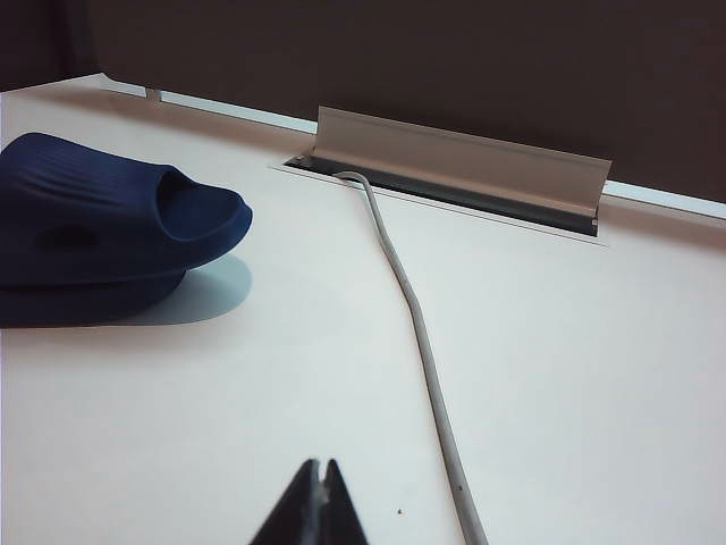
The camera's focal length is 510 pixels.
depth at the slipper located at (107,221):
12.2 in
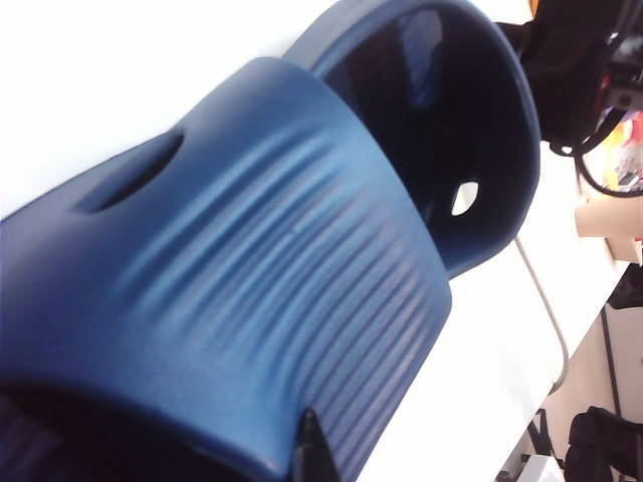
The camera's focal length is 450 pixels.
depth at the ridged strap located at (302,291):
4.0 in
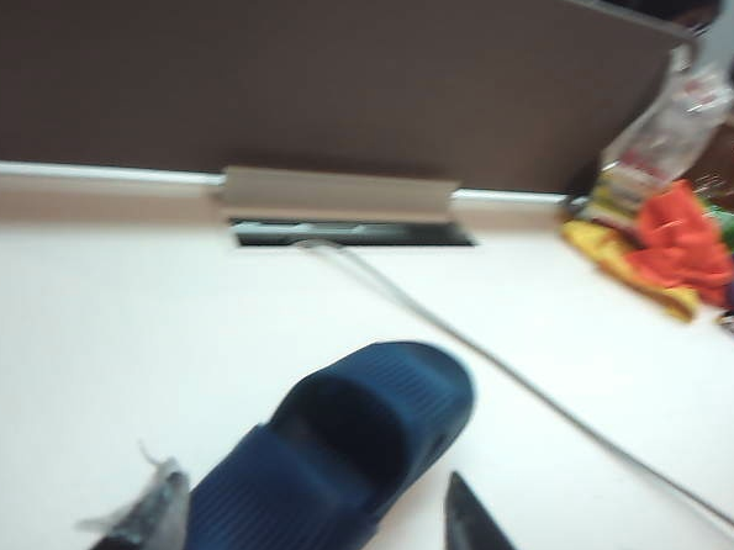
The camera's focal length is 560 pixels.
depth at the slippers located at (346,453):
15.3 in
